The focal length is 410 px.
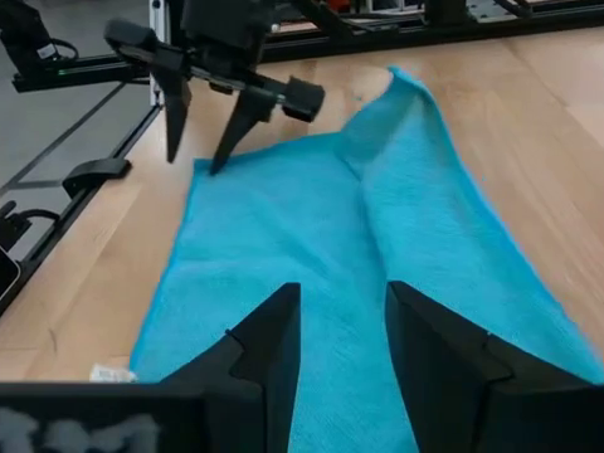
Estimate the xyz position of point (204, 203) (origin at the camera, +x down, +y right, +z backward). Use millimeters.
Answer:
(-19, -77, -324)

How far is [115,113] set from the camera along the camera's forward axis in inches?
106.00

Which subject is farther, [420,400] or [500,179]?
[500,179]

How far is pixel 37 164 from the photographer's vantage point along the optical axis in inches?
88.14

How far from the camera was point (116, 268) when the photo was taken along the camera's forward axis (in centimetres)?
28.0

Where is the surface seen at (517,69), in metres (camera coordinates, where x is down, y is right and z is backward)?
(-0.171, 0.236, -0.444)

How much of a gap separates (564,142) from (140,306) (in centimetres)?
33.9

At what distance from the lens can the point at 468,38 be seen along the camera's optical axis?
1.746ft

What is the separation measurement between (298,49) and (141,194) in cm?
32.9

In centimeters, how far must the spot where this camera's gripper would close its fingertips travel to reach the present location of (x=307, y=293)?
13.1

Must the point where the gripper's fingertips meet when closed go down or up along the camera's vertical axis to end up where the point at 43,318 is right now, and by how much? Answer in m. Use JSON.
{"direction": "down", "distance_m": 0.039}

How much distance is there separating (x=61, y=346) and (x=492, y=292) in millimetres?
246

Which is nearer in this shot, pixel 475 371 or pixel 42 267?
pixel 475 371

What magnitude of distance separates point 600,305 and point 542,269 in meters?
0.032

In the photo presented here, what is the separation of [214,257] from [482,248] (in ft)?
0.558

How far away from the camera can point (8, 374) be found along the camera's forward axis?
0.224 meters

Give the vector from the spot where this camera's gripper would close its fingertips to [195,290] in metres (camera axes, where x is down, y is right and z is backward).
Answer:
(0.020, -0.076, -0.143)

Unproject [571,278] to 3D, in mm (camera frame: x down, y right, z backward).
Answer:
(29, 149, -223)

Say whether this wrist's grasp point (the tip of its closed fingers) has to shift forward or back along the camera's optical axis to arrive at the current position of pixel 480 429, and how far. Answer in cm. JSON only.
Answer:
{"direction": "back", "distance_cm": 5.0}

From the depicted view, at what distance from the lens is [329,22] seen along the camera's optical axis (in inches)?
21.08

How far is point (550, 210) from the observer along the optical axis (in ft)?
0.876

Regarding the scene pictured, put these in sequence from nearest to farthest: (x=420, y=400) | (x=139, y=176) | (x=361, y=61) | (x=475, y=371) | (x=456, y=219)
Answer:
(x=475, y=371) < (x=420, y=400) < (x=456, y=219) < (x=139, y=176) < (x=361, y=61)

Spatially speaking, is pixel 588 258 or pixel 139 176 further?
pixel 139 176

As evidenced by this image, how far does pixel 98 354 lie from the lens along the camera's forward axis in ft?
0.744

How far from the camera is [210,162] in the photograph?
14.68 inches

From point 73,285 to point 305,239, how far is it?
0.159 metres

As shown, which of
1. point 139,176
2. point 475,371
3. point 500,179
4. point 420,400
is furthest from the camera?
point 139,176
